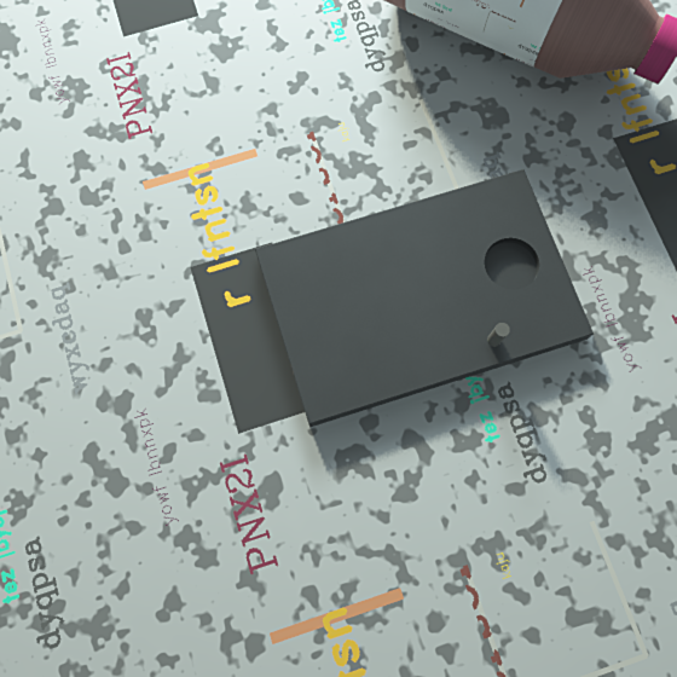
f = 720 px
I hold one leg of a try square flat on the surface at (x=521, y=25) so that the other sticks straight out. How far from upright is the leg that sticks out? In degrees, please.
70

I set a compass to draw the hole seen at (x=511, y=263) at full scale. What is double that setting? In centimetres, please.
3

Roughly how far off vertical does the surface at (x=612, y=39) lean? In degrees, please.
31

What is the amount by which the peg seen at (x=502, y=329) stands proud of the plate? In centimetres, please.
2

